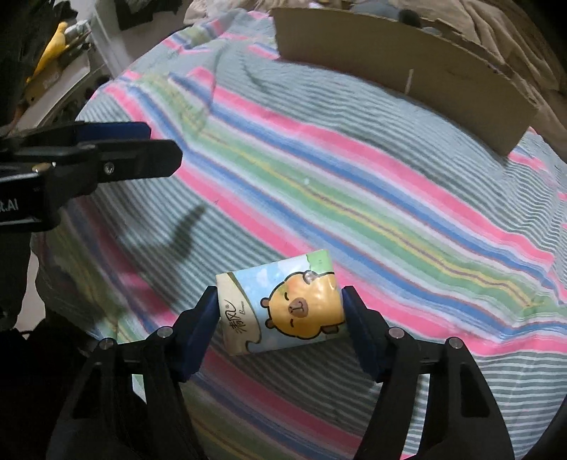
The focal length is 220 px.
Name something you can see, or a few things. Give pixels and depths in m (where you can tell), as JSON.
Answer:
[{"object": "yellow toy", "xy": [53, 49]}, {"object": "tissue pack", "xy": [283, 304], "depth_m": 0.097}, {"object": "striped blanket", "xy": [354, 184], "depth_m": 0.133}]

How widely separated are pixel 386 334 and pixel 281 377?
6.8 centimetres

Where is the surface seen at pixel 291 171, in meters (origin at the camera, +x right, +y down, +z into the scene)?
(0.007, -0.041, 0.145)

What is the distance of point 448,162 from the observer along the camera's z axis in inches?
4.38

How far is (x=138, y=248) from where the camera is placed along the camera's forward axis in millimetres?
123

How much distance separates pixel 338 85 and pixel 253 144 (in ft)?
0.28

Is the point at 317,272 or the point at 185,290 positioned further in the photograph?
the point at 185,290

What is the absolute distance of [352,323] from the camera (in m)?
0.09

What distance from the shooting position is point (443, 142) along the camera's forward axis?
0.378 ft

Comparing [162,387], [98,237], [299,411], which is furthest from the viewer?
[98,237]

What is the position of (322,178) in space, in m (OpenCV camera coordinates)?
(0.028, -0.035, 0.140)

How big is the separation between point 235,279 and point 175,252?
0.06m

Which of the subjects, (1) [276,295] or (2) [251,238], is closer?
(1) [276,295]

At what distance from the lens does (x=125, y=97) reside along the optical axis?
0.14 metres

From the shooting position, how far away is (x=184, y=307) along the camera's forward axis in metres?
0.12

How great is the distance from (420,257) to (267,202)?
102mm

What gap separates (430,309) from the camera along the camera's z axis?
93 millimetres

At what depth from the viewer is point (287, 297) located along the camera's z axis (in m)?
0.10
